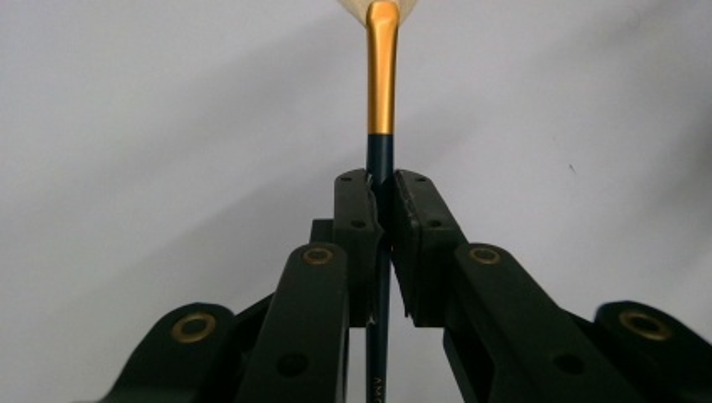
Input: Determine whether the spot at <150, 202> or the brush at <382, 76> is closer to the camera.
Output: brush at <382, 76>
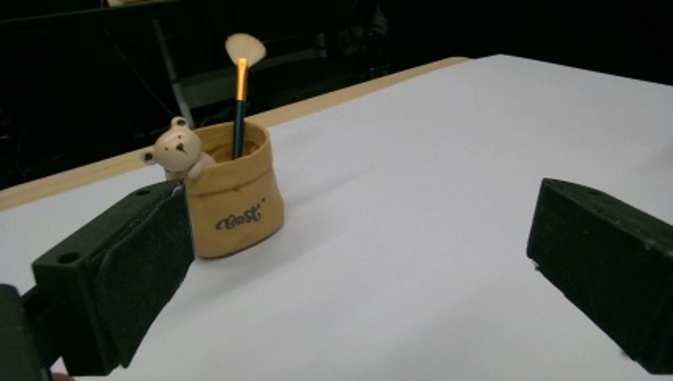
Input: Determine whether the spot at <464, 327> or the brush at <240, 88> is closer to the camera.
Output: spot at <464, 327>
